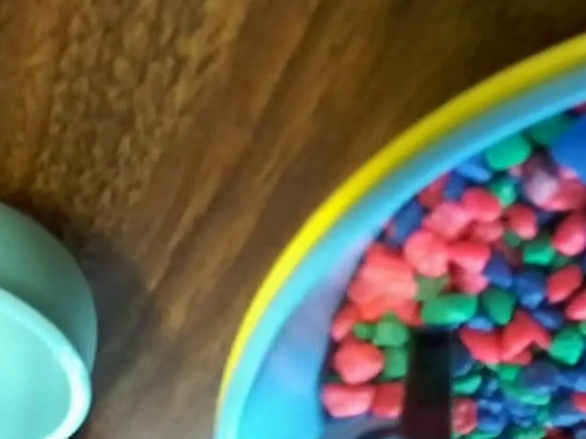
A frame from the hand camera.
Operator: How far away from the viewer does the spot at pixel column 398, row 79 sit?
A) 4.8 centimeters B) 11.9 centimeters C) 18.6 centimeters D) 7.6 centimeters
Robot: C)
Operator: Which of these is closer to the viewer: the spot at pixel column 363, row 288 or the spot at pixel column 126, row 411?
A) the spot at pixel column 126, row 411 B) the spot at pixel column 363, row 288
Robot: B)
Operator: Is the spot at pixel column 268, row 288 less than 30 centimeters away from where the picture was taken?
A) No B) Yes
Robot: B)
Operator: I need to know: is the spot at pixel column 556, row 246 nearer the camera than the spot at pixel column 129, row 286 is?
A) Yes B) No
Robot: A)
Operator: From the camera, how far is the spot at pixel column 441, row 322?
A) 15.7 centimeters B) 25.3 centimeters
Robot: A)
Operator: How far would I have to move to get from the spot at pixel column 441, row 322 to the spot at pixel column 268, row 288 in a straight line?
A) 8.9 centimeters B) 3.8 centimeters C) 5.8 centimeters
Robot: B)
